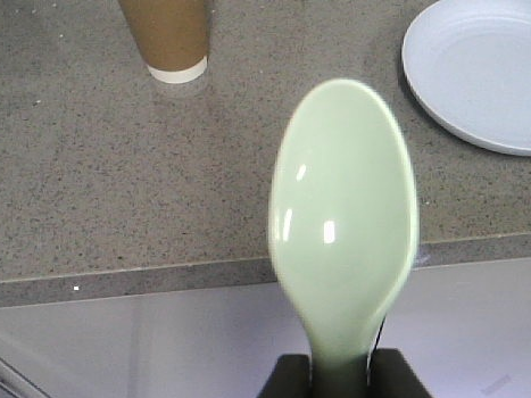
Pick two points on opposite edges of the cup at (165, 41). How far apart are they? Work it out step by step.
Real size ~ 6.4 cm
Edge pixels: (135, 41), (207, 41)
Apparent size = 207 - 135 = 72 px
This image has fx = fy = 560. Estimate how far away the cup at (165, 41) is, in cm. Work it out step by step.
Distance = focal length * real size / apparent size = 560 * 6.4 / 72 = 49.8 cm
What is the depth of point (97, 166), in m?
0.490
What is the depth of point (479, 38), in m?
0.586
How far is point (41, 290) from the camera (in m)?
0.447
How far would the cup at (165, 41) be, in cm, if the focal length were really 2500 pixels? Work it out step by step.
Distance = focal length * real size / apparent size = 2500 * 6.4 / 72 = 222.2 cm
